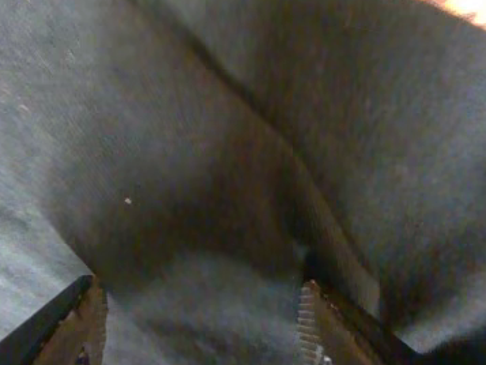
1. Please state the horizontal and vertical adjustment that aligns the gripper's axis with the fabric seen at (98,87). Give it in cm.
Go 2.1 centimetres left and 4.2 centimetres up.
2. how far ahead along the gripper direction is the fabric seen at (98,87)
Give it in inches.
The fabric seen at (98,87) is 0.7 inches ahead.
